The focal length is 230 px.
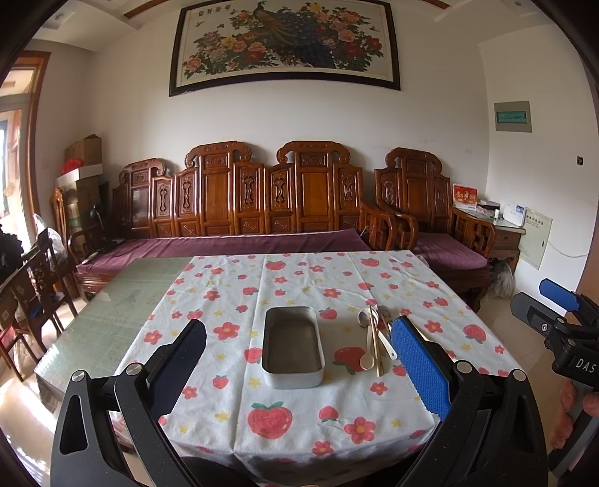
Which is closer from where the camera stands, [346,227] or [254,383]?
[254,383]

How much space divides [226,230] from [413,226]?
1243 millimetres

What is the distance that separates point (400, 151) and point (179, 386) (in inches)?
73.84

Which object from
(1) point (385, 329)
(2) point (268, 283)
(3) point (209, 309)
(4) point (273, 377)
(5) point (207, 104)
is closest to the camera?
(4) point (273, 377)

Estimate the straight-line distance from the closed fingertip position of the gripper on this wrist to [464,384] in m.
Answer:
0.10

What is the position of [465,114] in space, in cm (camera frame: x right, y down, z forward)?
(151.6, -127.0, 138.9)

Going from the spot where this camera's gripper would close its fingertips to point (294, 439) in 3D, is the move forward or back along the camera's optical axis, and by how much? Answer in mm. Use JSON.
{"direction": "forward", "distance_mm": 169}

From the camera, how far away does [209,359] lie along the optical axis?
465 millimetres

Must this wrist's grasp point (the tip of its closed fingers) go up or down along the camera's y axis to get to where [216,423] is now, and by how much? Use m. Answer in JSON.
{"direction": "down", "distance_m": 0.273}

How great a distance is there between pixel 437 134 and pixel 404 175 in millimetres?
532

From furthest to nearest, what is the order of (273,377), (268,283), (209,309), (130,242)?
(130,242) > (268,283) > (209,309) > (273,377)

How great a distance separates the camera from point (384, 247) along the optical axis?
1.22m

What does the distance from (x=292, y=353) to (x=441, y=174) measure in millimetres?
1835

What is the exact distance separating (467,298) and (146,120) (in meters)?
2.84

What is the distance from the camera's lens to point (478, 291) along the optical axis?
120.5 cm

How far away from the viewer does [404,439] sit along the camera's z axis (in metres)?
0.28

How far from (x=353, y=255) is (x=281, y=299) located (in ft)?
1.46

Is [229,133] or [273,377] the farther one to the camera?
[229,133]

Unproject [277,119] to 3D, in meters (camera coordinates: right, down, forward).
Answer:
(-0.161, -0.979, 1.467)

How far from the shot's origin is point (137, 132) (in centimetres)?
138.8

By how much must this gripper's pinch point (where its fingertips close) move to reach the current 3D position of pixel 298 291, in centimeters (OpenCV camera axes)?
(-0.3, 8.5, 60.6)

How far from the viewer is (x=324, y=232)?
1604mm

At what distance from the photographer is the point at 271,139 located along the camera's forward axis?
1522mm

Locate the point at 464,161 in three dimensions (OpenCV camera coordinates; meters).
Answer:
(1.483, -0.838, 1.559)

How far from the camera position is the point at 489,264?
3.703ft

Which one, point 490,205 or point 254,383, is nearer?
point 254,383

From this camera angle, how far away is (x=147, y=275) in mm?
819
